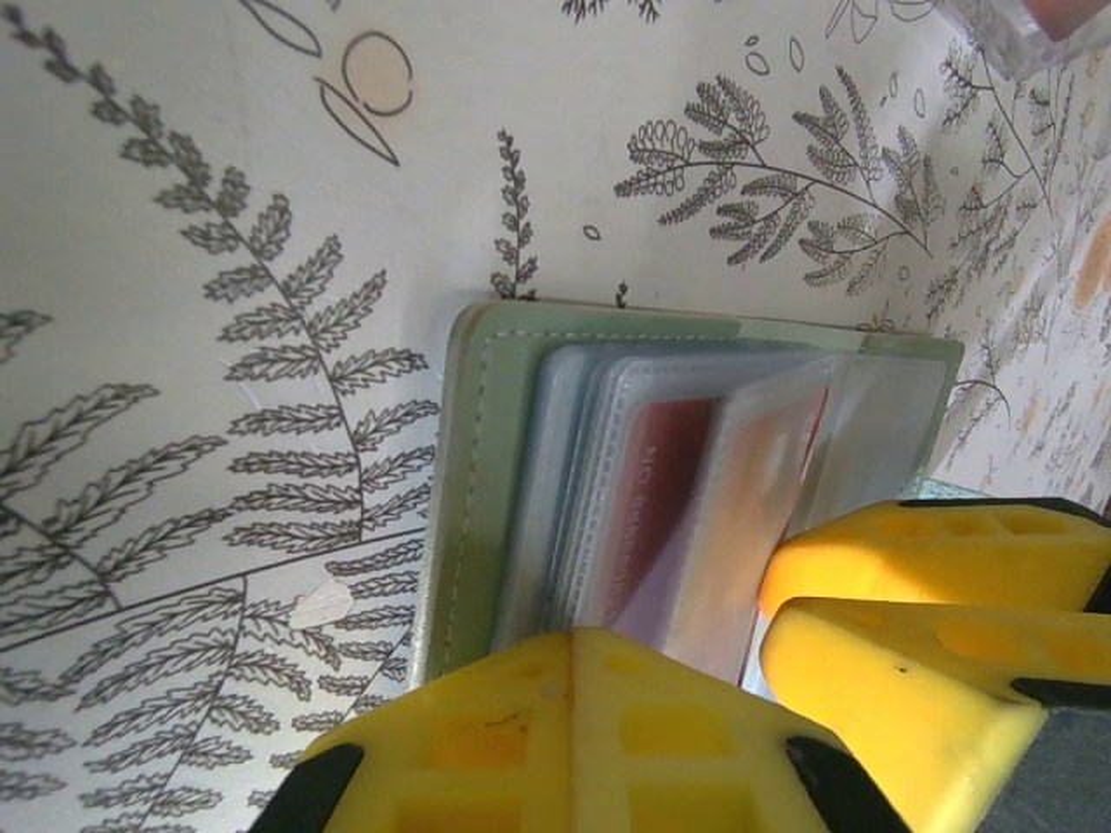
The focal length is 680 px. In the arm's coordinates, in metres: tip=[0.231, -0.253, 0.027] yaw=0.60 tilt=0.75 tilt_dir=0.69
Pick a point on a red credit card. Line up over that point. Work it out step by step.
Red credit card: at (669, 432)
Where the gripper would land: (513, 619)
Gap right in the picture ≈ 0.019 m
Gap up in the picture ≈ 0.029 m
Picture right, in the arm's axes = (cos(yaw), sin(yaw)) = (cos(0.60), sin(0.60)) = (0.825, 0.565)
Picture up, in the arm's axes = (-sin(yaw), cos(yaw)) = (-0.565, 0.825)
Move = gap right · picture right + gap up · picture up = 0.019 · (0.825, 0.565) + 0.029 · (-0.565, 0.825) = (-0.001, 0.035) m
Target = tip + move = (0.231, -0.253) + (-0.001, 0.035) = (0.230, -0.218) m
Distance to move = √((-0.001)² + 0.035²) = 0.035 m
Already lined up (within 0.02 m)? 0.035 ≥ 0.02, so no
